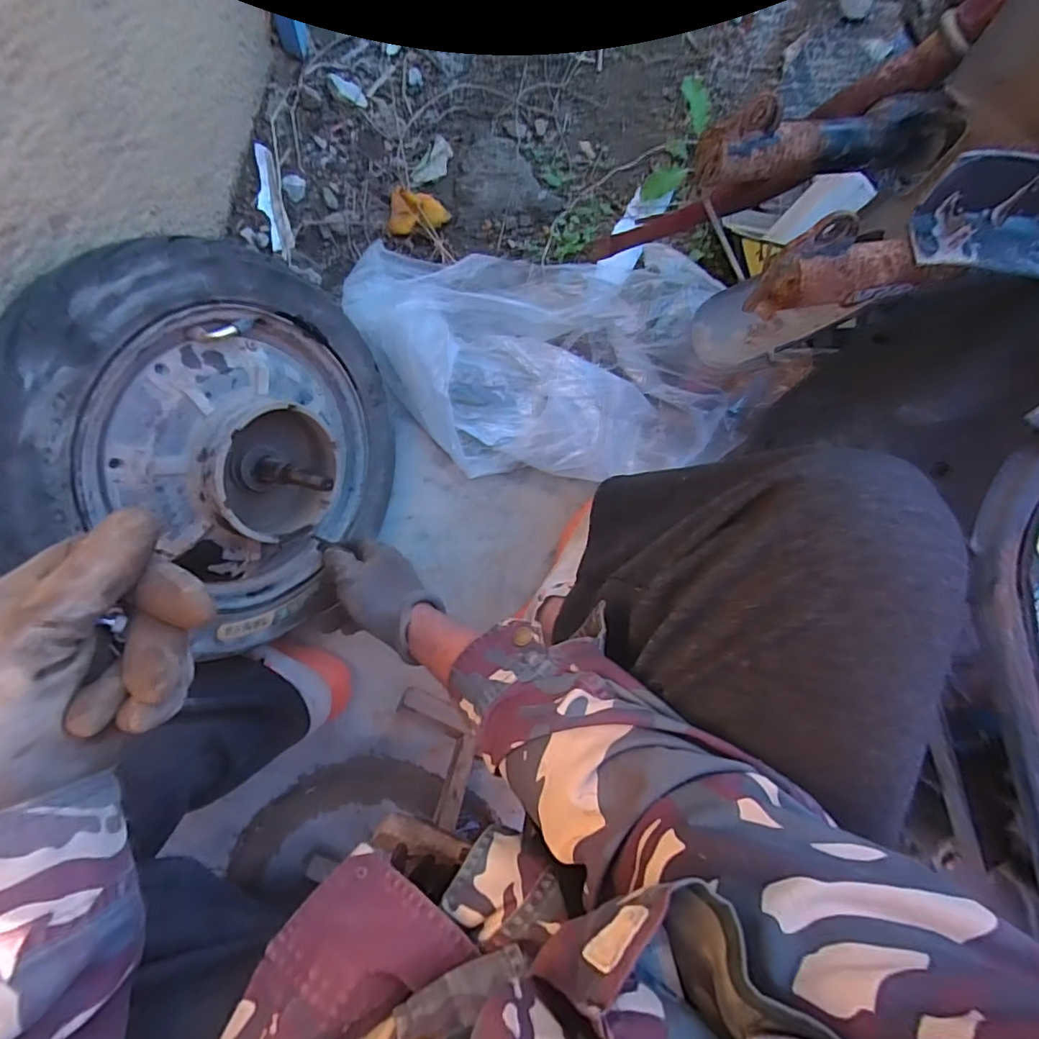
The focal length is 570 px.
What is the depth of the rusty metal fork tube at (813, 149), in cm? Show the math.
Opposite edges: (697, 147), (964, 127)
Physical size ≈ 21.0 cm
Size in the image = √((964 − 697)² + (147 − 127)²) = 268 px
Depth = focal length × physical size ÷ size in the image = 570 × 21.0 ÷ 268 = 44.7 cm
